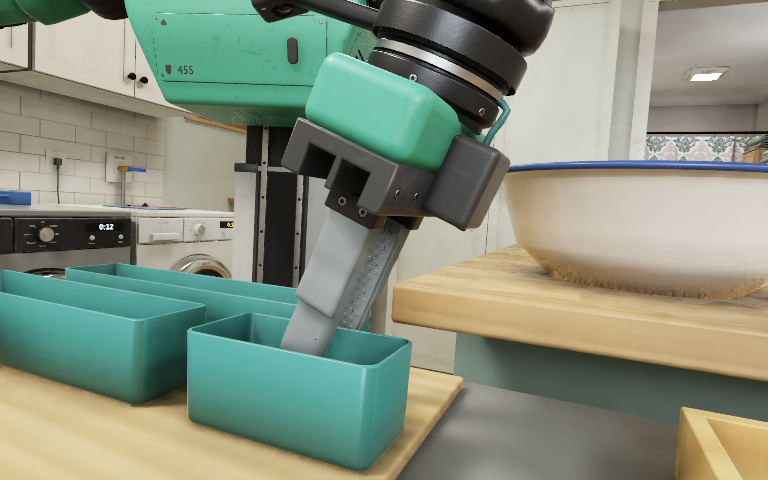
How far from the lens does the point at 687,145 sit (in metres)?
4.933

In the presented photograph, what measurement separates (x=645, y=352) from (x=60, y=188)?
2.411 m

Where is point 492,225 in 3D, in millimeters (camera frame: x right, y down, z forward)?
(541, -72, 2380)

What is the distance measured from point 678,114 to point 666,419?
6.370m

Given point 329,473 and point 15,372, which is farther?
point 15,372

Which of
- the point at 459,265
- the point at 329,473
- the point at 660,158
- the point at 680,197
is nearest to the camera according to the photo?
the point at 329,473

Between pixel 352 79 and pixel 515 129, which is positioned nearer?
pixel 352 79

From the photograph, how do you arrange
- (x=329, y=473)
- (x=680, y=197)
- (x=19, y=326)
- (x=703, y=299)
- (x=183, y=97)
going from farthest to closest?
(x=183, y=97) > (x=703, y=299) > (x=680, y=197) > (x=19, y=326) > (x=329, y=473)

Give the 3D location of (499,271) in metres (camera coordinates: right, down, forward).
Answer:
(0.114, 0.031, 0.470)

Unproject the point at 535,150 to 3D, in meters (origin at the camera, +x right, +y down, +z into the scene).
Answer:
(0.729, -0.430, 2.293)

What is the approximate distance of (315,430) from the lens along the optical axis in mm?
197

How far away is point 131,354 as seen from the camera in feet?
0.779

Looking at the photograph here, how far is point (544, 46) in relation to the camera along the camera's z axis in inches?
88.96

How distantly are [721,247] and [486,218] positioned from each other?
208.1 centimetres

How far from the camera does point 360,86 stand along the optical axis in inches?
6.66

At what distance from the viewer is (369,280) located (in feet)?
0.809

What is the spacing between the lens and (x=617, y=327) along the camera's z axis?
0.297 meters

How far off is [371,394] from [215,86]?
57.4 centimetres

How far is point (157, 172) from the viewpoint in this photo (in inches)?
100.48

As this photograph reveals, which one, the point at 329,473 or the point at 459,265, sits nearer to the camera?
the point at 329,473

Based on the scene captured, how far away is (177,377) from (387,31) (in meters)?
0.208

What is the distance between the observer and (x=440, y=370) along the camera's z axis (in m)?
2.514

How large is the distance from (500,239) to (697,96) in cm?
434.6
